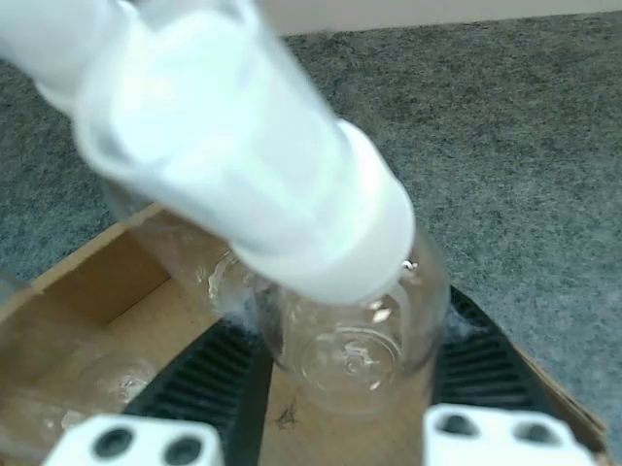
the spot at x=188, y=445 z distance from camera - 7.6 cm
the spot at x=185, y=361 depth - 9.7 cm
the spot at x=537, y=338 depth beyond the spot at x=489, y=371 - 7.3 cm
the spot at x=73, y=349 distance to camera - 17.2 cm
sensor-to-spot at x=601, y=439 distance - 10.9 cm
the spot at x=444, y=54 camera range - 23.7 cm
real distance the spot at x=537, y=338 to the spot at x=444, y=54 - 15.5 cm
